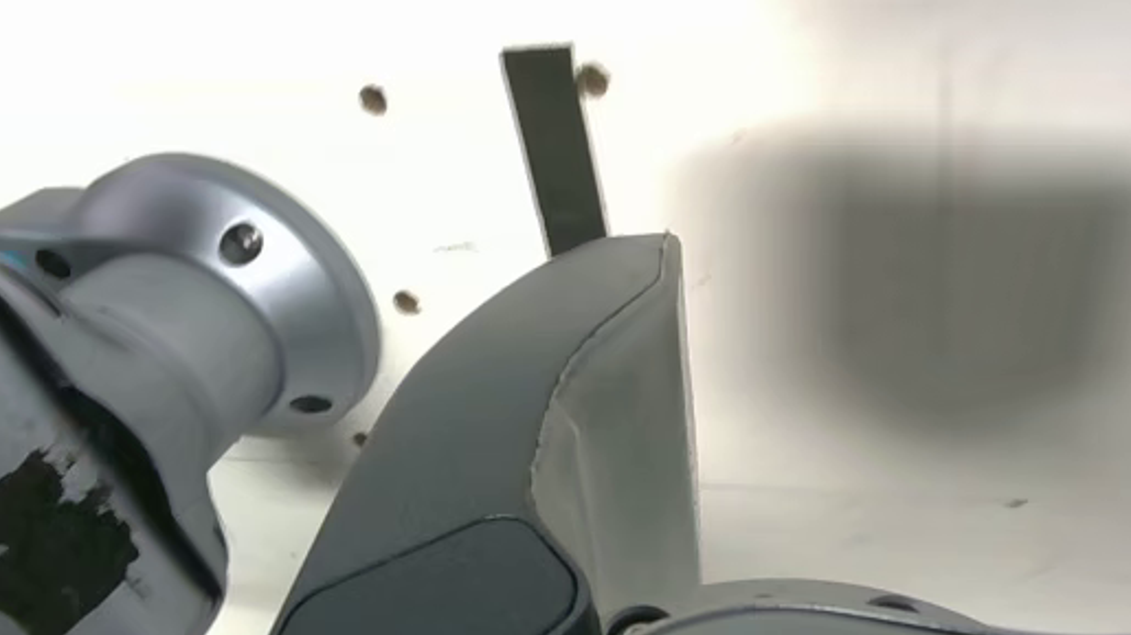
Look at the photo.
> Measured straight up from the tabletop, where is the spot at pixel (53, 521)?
approx. 4.2 inches
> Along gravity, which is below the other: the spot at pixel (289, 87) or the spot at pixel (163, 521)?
the spot at pixel (289, 87)
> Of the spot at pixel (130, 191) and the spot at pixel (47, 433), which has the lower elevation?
the spot at pixel (130, 191)
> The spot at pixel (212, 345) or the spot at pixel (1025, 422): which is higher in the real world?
the spot at pixel (212, 345)
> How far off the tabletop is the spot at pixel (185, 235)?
approx. 0.8 inches
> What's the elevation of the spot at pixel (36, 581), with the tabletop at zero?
approx. 4.5 inches
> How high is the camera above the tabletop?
approx. 8.3 inches
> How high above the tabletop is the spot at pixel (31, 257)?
approx. 1.2 inches
